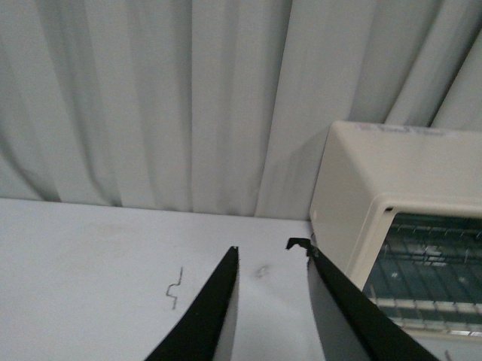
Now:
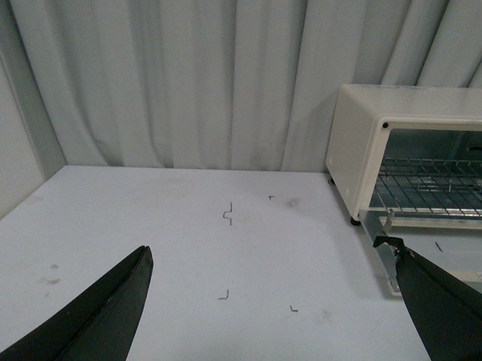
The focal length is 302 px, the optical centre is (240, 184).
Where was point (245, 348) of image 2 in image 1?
out of view
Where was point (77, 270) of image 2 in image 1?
out of view
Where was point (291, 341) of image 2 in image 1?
out of view
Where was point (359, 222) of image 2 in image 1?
hidden
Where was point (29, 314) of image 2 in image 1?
out of view
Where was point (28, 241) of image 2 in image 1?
out of view
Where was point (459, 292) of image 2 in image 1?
on the gripper
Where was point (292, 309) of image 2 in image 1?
out of view
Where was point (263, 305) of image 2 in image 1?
out of view
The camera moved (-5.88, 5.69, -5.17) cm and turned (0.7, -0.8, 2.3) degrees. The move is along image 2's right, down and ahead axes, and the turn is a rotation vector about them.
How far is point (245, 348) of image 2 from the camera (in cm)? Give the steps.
Same point in image 1: out of view, so can't triangulate
Estimated depth ≈ 33.6 cm
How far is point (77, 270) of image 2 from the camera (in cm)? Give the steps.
Same point in image 1: out of view, so can't triangulate
Estimated depth ≈ 43.3 cm
